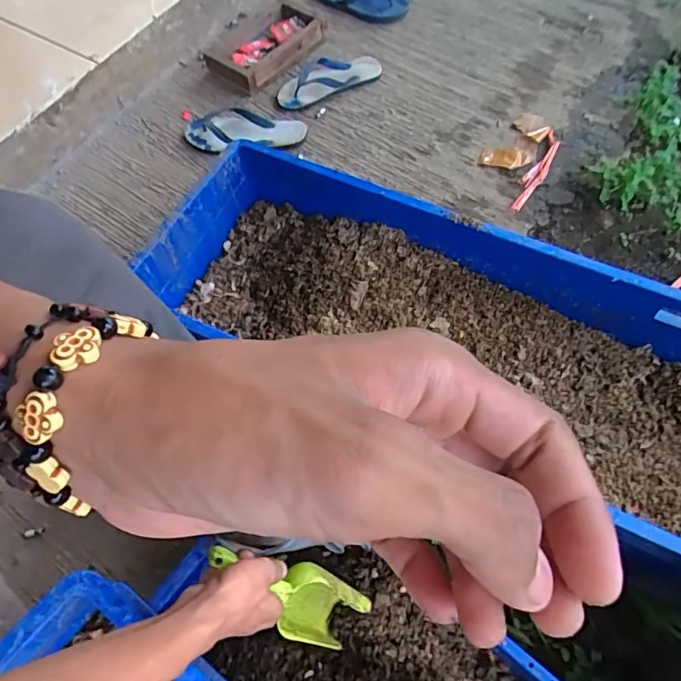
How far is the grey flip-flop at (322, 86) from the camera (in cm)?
111.8
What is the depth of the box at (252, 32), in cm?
115.3
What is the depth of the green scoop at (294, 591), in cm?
53.2
